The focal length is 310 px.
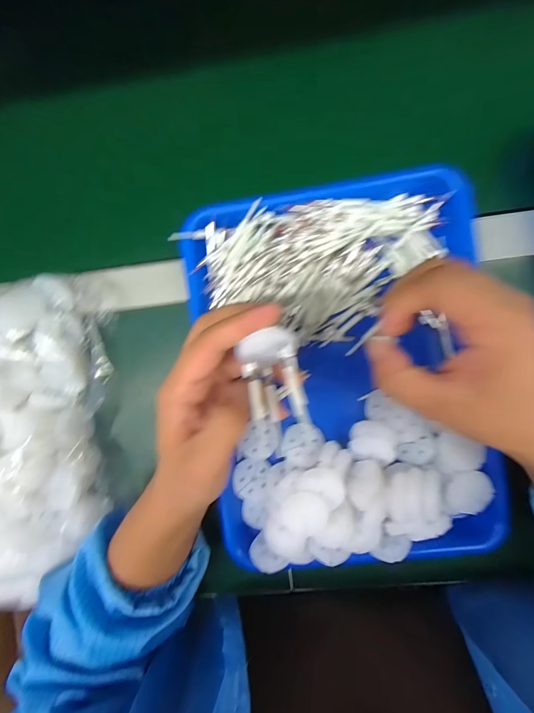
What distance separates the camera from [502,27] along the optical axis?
54.9 cm

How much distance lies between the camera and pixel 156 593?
248 mm

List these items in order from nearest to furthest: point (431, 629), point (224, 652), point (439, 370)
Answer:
point (439, 370) → point (224, 652) → point (431, 629)

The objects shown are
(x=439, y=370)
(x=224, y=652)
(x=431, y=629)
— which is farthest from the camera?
(x=431, y=629)

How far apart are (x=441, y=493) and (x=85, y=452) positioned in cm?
32.3

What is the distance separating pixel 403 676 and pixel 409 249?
1.159 feet

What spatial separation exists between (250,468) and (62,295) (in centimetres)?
23.9

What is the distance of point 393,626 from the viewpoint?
27.2 cm

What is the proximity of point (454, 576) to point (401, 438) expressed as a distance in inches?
6.21

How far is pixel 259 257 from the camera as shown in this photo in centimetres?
27.3

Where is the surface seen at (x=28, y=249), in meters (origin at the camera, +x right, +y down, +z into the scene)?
(-0.309, -0.139, 0.407)

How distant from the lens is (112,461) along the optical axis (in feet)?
1.036

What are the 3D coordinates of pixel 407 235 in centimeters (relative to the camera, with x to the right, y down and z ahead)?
(12.3, -10.6, 27.3)

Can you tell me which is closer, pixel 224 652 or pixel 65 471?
pixel 224 652

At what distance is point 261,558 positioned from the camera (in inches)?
11.02

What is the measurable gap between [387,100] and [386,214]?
1.842 ft

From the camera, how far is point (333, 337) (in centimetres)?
29.1

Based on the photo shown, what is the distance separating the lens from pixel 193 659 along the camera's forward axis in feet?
0.876

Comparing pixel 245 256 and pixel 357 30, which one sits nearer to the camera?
pixel 245 256

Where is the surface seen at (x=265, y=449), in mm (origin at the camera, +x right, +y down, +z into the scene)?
(-1, 88, 297)

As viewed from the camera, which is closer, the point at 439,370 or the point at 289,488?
the point at 439,370

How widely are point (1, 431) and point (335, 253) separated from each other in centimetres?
33.7

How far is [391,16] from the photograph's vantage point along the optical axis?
0.567 m
